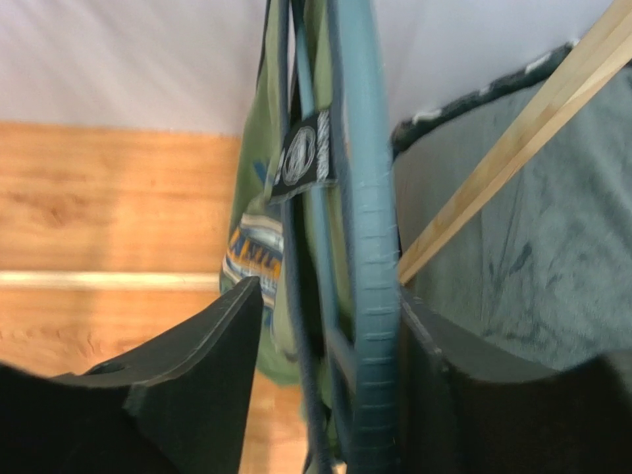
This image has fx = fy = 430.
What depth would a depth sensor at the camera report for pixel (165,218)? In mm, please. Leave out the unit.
631
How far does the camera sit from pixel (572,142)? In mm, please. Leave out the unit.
435
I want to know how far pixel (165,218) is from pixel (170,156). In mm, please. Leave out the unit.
109
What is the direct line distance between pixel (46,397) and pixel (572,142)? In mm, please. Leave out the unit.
504
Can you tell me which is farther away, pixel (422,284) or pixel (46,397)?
pixel (422,284)
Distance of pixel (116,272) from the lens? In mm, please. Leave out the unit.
591
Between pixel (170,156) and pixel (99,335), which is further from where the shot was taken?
pixel (170,156)
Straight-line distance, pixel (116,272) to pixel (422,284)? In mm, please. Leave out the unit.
414
